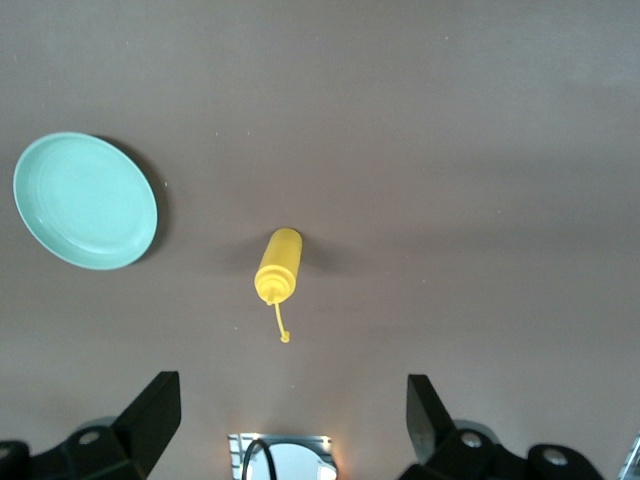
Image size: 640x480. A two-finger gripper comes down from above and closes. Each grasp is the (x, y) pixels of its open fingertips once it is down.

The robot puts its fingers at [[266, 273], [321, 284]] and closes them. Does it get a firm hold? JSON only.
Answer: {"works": false, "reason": "finger_hits_object"}

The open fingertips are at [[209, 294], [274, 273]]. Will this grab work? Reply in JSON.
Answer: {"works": false, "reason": "finger_hits_object"}

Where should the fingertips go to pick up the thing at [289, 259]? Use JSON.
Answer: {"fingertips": [[249, 268], [303, 284]]}

